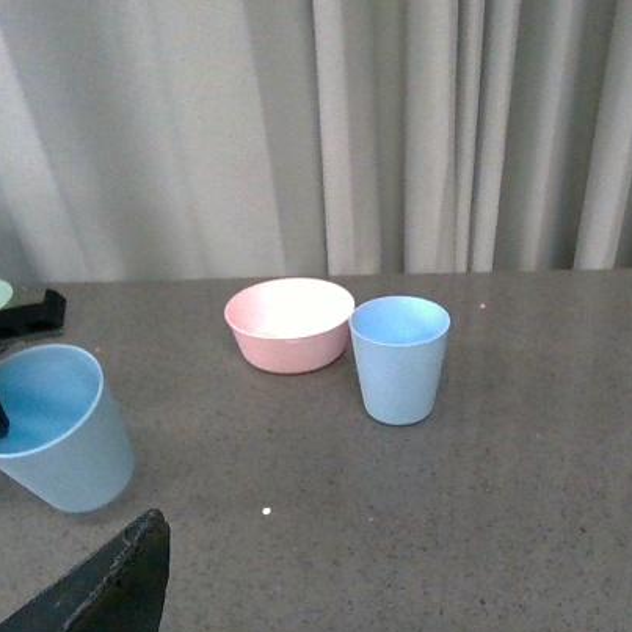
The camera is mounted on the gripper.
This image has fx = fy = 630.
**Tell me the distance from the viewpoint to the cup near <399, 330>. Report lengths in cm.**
51.0 cm

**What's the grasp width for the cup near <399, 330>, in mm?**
65 mm

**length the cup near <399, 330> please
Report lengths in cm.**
10.3 cm

